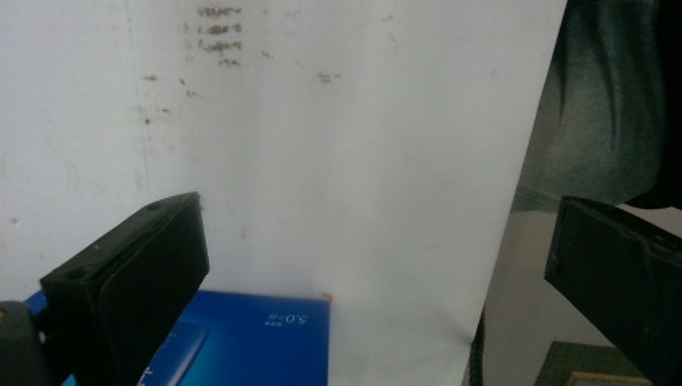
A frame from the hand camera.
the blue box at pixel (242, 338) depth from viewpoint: 266 mm
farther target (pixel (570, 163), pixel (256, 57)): pixel (570, 163)
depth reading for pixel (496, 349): 1154 mm
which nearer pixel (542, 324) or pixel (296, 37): pixel (296, 37)
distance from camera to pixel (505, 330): 1126 mm
